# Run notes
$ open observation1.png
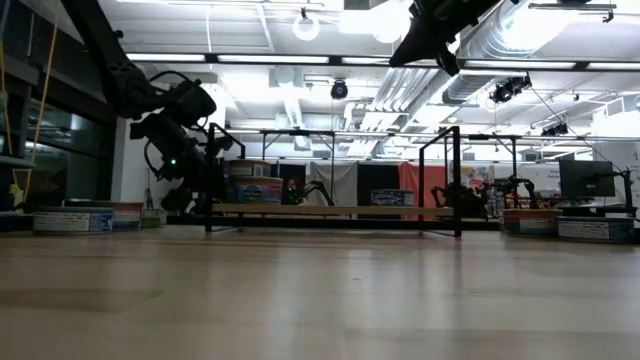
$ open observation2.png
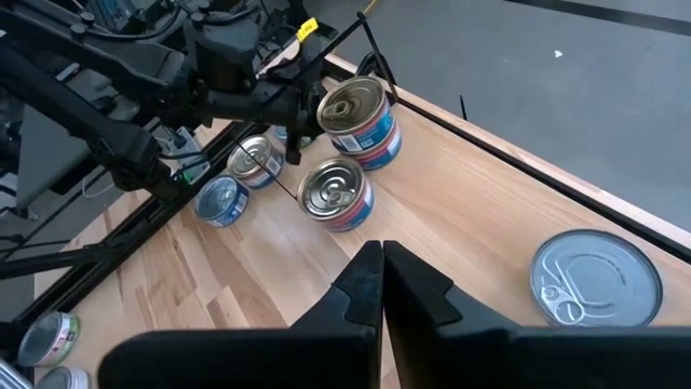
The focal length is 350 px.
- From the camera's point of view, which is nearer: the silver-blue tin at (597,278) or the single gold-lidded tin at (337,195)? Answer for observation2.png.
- The silver-blue tin
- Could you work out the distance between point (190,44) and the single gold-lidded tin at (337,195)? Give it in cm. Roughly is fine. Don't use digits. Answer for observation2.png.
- Twenty-three centimetres
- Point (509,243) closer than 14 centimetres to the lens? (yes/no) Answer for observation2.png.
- No
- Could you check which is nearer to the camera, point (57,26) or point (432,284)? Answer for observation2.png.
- Point (432,284)
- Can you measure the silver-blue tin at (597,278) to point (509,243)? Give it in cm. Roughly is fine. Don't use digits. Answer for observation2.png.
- Eight centimetres
